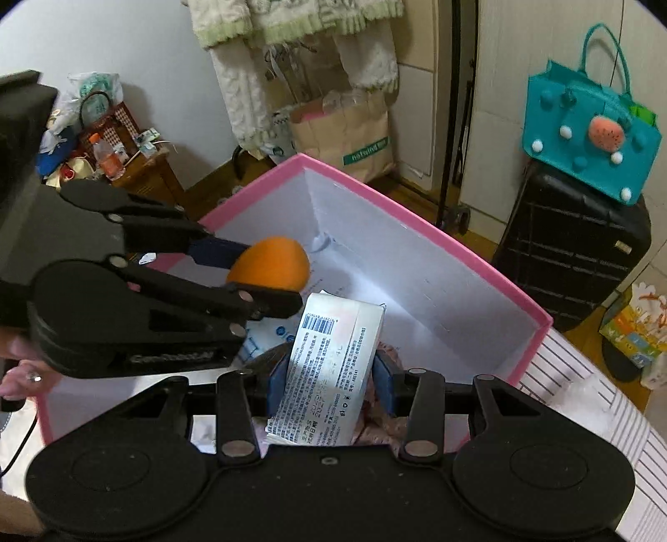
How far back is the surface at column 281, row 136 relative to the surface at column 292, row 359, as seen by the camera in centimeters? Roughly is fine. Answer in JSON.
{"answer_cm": 90}
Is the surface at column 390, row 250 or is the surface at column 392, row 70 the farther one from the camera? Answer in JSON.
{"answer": "surface at column 392, row 70"}
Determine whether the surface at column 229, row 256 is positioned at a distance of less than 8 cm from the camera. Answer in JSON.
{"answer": false}
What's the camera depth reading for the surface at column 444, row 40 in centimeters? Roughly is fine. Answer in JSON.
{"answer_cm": 68}
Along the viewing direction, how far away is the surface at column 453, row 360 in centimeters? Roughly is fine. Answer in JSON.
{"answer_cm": 23}
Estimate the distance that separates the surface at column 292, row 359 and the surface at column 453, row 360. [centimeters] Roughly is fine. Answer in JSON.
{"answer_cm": 15}
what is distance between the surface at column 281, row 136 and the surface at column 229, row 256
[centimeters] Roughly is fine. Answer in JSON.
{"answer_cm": 101}
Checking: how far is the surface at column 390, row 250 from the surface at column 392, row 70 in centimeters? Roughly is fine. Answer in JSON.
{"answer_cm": 95}
